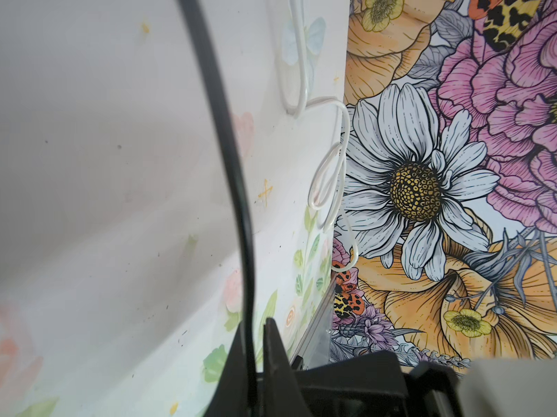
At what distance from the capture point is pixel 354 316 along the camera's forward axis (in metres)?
0.61

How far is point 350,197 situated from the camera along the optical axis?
51.0 cm

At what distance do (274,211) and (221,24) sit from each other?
0.526 feet

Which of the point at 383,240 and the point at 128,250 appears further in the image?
the point at 383,240

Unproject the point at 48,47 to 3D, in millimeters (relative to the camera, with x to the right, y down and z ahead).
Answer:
(-85, -56, 77)

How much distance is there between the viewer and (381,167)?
461 millimetres

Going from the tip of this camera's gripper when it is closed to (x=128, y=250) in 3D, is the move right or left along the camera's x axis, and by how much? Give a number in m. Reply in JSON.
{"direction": "left", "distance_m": 0.071}

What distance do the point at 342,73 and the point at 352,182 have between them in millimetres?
199

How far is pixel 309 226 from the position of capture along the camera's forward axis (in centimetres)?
36.3

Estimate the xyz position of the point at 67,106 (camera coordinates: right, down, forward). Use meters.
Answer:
(-0.084, -0.038, 0.085)

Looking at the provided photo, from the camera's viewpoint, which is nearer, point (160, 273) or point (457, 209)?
point (160, 273)

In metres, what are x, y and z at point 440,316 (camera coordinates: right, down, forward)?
(0.320, 0.202, 0.504)

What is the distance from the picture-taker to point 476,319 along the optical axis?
473mm

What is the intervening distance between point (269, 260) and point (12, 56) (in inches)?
9.16

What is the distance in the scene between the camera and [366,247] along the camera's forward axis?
1.740ft

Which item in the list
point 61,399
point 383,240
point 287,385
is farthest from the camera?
point 383,240

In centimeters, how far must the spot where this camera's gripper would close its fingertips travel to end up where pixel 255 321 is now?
17.4

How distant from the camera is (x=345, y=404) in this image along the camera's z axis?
11.5 cm

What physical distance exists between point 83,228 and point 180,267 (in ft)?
0.21

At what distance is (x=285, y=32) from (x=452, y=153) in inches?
13.42

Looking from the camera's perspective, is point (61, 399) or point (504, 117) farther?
point (504, 117)

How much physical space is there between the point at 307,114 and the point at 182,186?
19.6cm

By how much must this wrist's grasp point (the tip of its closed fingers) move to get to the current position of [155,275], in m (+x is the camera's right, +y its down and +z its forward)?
(-0.065, -0.011, 0.038)

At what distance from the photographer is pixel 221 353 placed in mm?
210

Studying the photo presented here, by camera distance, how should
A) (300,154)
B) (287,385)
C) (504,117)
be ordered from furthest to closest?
(504,117), (300,154), (287,385)

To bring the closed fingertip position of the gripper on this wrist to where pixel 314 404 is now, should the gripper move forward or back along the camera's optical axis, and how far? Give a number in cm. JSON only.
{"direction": "forward", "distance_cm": 1.9}

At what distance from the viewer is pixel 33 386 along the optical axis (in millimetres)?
91
